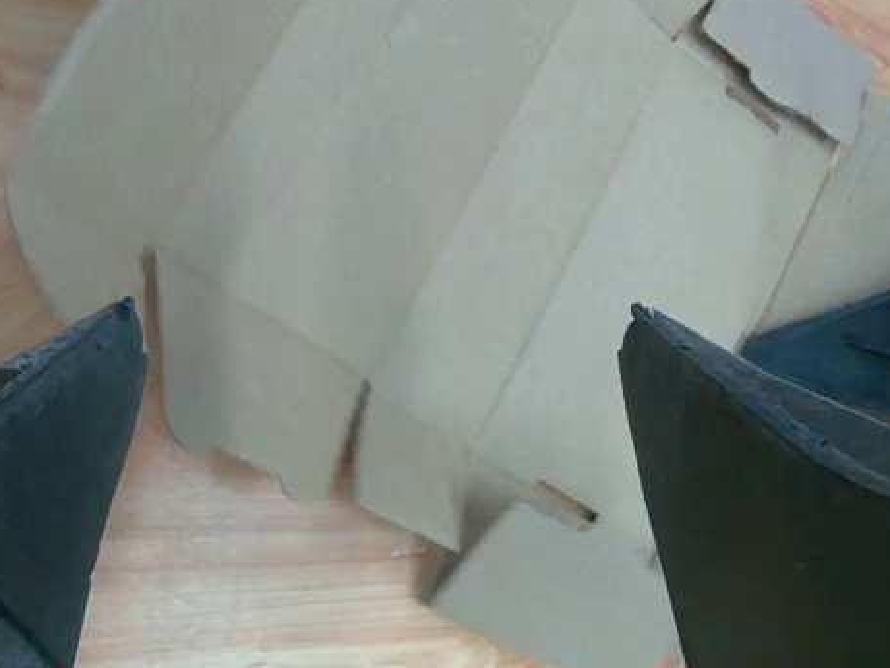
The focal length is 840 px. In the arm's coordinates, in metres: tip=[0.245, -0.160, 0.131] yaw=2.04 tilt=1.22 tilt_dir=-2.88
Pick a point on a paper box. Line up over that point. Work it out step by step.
Paper box: pixel (440, 136)
Spot straight below the gripper: (214, 371)
Gap right in the picture ≈ 0.067 m
Gap up in the picture ≈ 0.079 m
Picture right, in the arm's axes = (cos(yaw), sin(yaw)) = (cos(2.04), sin(2.04)) = (-0.452, 0.892)
Picture up, in the arm's axes = (-sin(yaw), cos(yaw)) = (-0.892, -0.452)
Move = gap right × picture right + gap up × picture up = 0.067 × (-0.452, 0.892) + 0.079 × (-0.892, -0.452) = (-0.101, 0.024) m
New position = tip + move = (0.245, -0.160) + (-0.101, 0.024) = (0.144, -0.136) m
Distance to move = √((-0.101)² + 0.024²) = 0.104 m
Lined up before the move (within 0.02 m)? 0.104 ≥ 0.02, so no
